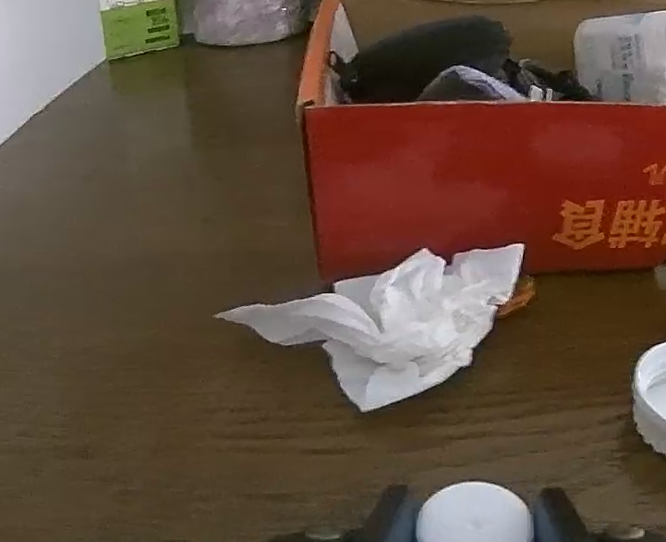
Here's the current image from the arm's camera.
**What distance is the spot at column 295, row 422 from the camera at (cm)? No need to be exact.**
approx. 21 centimeters

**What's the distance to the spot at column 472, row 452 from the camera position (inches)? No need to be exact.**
approx. 7 inches

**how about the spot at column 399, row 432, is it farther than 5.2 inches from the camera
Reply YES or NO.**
YES

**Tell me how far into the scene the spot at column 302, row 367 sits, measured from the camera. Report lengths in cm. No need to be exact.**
approx. 23 centimeters

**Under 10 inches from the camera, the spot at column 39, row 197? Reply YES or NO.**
NO

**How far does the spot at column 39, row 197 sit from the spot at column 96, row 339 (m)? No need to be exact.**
approx. 0.16 meters

